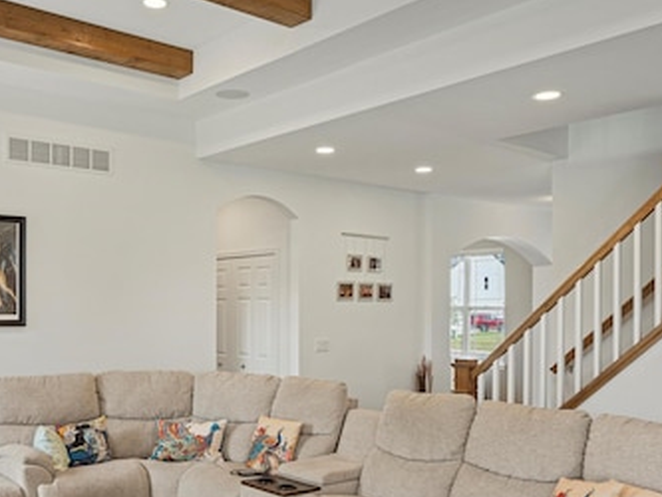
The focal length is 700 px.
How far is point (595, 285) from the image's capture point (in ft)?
14.8

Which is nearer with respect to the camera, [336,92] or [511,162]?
[336,92]

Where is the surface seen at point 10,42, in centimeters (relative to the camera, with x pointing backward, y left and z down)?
(-413, 190, -121)

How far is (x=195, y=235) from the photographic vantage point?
5.78 metres

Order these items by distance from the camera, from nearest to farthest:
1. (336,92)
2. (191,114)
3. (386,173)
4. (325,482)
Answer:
(325,482)
(336,92)
(191,114)
(386,173)

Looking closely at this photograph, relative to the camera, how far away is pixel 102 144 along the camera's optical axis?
5221mm

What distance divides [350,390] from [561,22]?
4.49 m

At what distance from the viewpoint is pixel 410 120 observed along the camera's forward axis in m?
4.73

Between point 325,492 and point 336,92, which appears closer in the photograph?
point 325,492

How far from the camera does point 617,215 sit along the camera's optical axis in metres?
5.67

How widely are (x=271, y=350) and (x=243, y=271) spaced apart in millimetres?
927

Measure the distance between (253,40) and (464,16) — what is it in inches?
51.1

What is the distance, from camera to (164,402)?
15.8 feet

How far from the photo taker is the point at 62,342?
488 centimetres

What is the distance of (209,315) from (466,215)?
12.4 feet

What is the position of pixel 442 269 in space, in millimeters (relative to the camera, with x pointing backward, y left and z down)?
(-8059, -1232, 253)

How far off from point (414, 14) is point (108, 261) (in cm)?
290

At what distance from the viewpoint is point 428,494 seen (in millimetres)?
3354

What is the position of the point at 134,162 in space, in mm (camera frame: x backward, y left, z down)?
(-5410, 1531, -664)

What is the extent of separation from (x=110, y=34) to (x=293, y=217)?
2.80m

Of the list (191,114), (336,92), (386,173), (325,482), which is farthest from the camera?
(386,173)

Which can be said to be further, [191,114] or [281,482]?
[191,114]

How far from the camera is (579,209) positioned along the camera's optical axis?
230 inches
